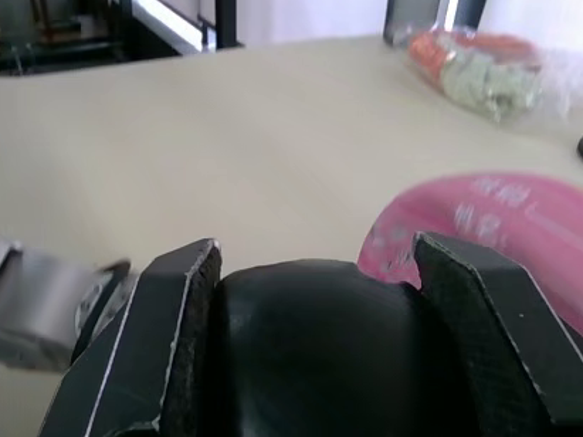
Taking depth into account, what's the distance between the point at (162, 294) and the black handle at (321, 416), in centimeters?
2.6 centimeters

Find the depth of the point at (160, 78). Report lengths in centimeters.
81.5 centimeters

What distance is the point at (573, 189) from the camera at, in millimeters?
287 millimeters

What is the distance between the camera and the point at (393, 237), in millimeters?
337 millimeters

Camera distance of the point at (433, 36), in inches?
32.4 inches

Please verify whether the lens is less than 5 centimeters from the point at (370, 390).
no

